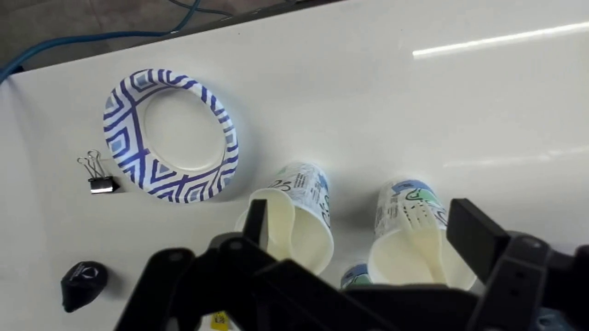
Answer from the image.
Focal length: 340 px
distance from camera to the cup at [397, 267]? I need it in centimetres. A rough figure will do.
Approx. 30 centimetres
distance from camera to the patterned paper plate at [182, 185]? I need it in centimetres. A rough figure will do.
Approx. 39 centimetres
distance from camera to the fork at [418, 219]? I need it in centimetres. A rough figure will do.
Approx. 27 centimetres
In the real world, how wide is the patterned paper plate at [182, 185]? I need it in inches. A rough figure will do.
Approx. 6 inches
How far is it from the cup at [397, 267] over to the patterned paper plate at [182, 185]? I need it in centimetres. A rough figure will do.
Approx. 25 centimetres
